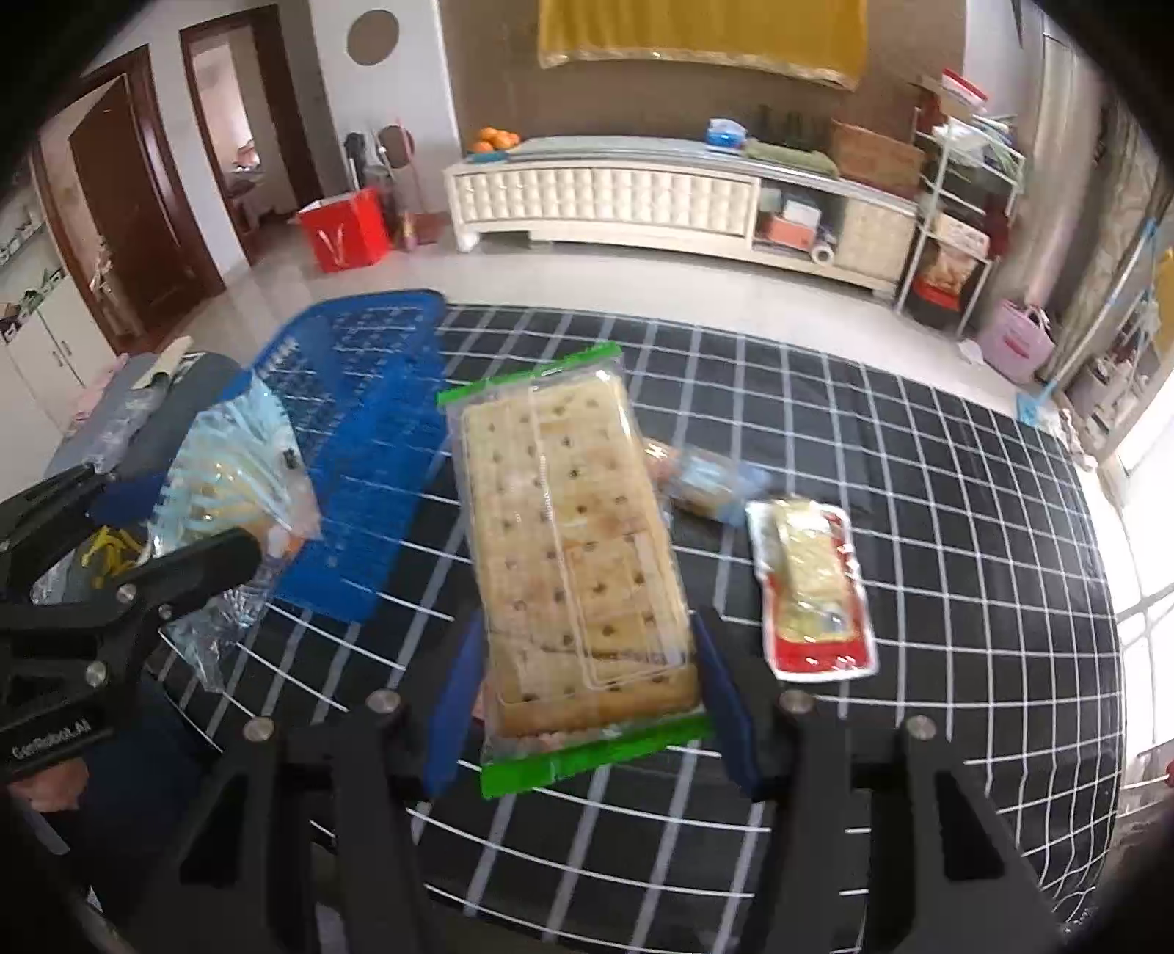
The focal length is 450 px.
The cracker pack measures five centimetres across.
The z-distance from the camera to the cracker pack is eleven centimetres.
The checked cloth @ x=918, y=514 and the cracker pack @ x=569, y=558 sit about thirty-seven centimetres from each other.
